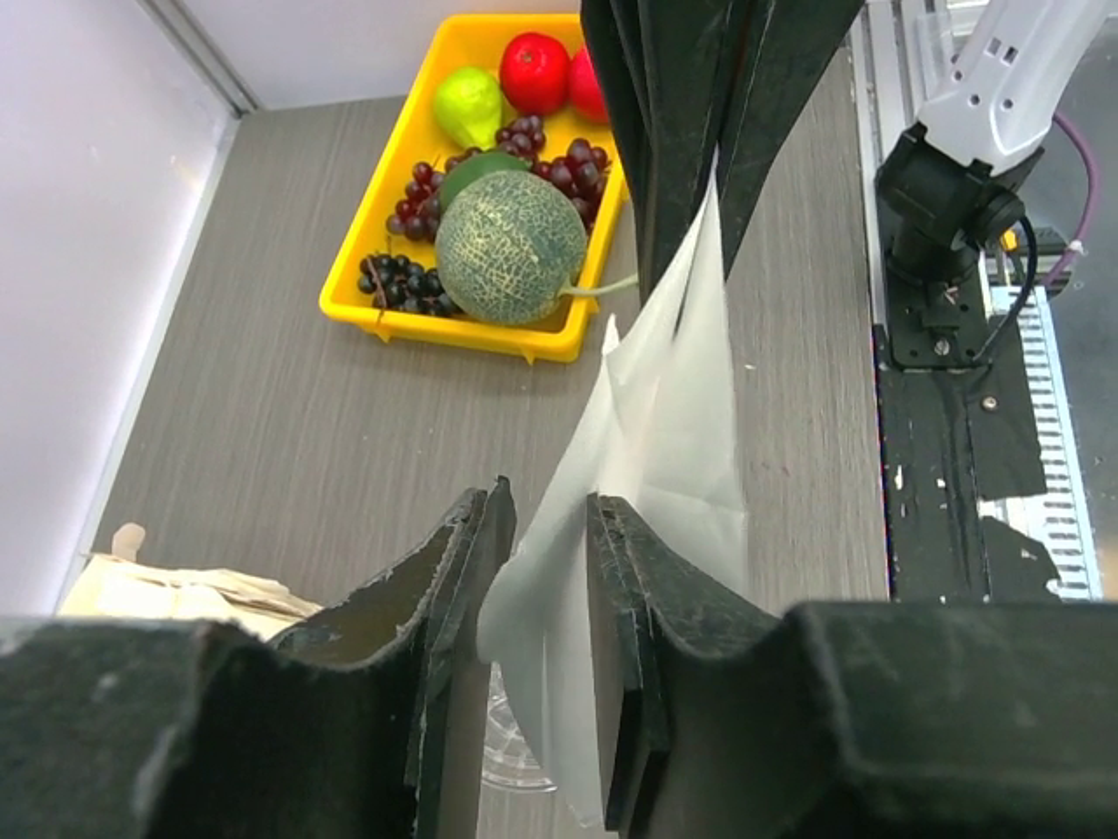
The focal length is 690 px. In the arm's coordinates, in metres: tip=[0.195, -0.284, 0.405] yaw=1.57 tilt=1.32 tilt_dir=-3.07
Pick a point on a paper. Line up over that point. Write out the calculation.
Paper: pixel (654, 444)
Going straight down, the gripper lands at: (545, 506)
Error right in the picture ≈ 0.025 m
Error up in the picture ≈ 0.010 m
Picture right, in the arm's axes = (cos(yaw), sin(yaw)) = (cos(1.57), sin(1.57)) = (0.001, 1.000)
Picture up, in the arm's axes = (-sin(yaw), cos(yaw)) = (-1.000, 0.001)
Move = error right × picture right + error up × picture up = 0.025 × (0.001, 1.000) + 0.010 × (-1.000, 0.001) = (-0.010, 0.025) m
Goal = tip + move = (0.195, -0.284) + (-0.010, 0.025) = (0.185, -0.259) m
Length of the move = √((-0.010)² + 0.025²) = 0.027 m
Lined up to begin with (within 0.02 m)? 0.027 ≥ 0.02, so no
